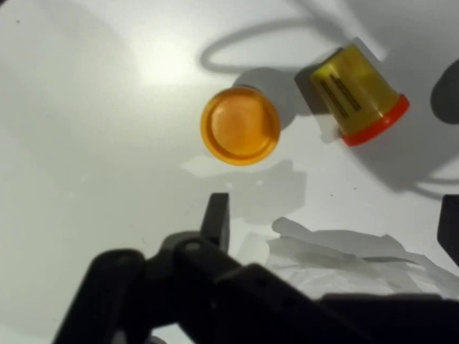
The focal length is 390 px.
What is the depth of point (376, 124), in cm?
25.3
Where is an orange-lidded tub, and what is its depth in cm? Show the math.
Location: (239, 125)
Endpoints: (235, 86), (244, 165)
Apparent span = √((244 − 235)² + (165 − 86)²) = 80 px
Physical span ≈ 5.1 cm
Distance = focal length × physical span / apparent span = 390 × 5.1 / 80 = 24.9 cm
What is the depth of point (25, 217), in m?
0.34
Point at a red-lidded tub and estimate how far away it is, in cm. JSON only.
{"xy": [359, 97], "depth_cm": 25.2}
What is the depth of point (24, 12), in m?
0.28
